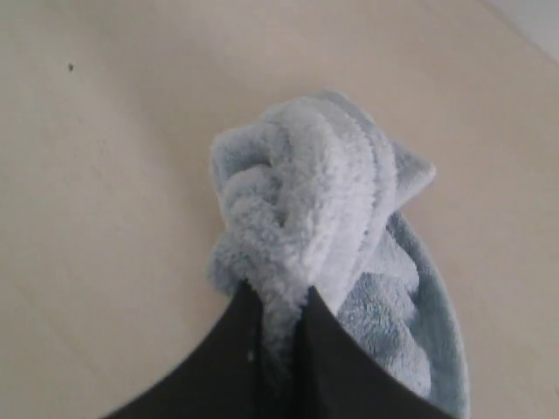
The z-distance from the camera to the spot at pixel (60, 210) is 0.289 metres.
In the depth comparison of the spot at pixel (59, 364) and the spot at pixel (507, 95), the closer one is the spot at pixel (59, 364).
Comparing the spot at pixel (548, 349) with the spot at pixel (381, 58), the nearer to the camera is the spot at pixel (548, 349).
